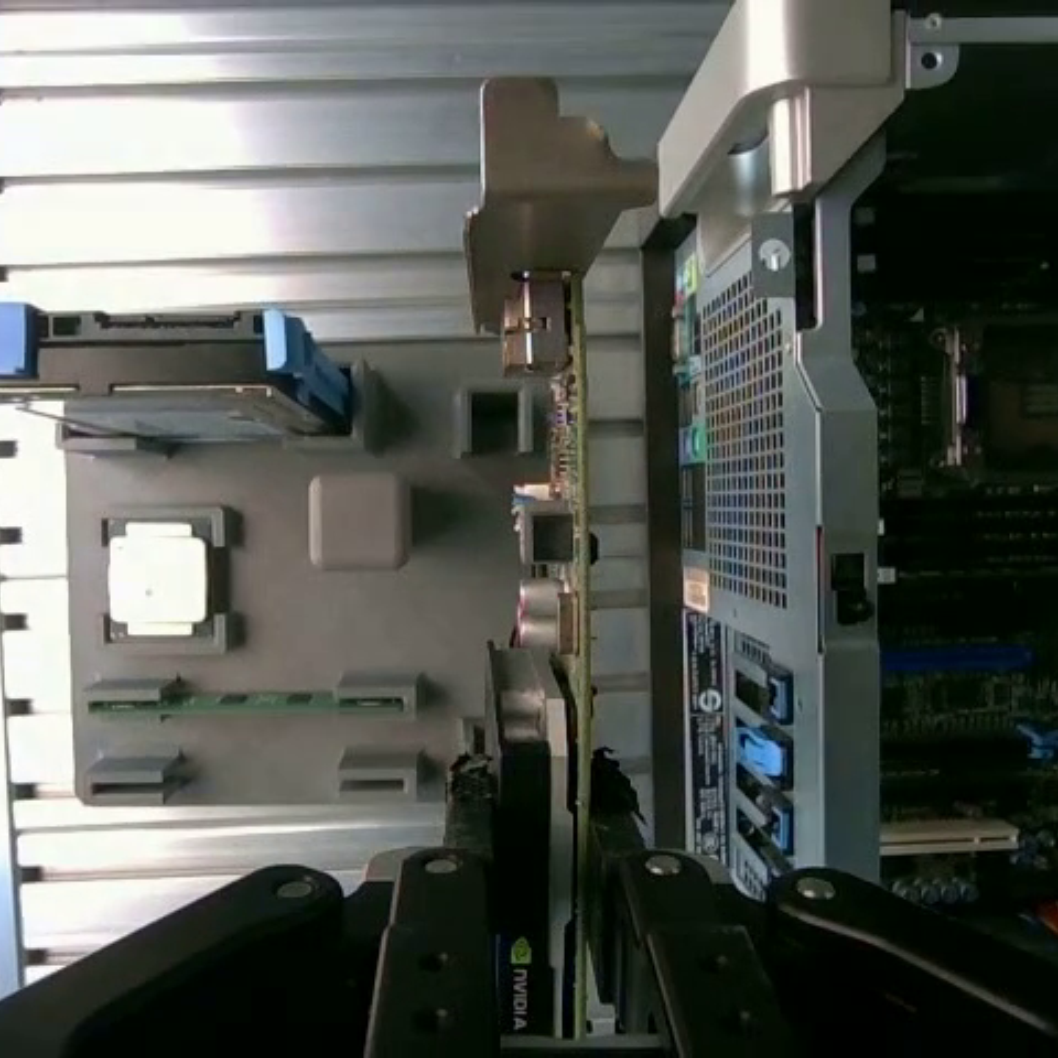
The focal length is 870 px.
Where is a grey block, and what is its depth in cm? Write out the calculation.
Location: (358, 512)
Edges: (309, 521), (408, 521)
Apparent size = 408 − 309 = 99 px
Actual size ≈ 2.9 cm
Distance = focal length × actual size / apparent size = 870 × 2.9 / 99 = 25.5 cm
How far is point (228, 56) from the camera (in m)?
0.395
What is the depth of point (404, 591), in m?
0.400
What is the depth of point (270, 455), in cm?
39.4
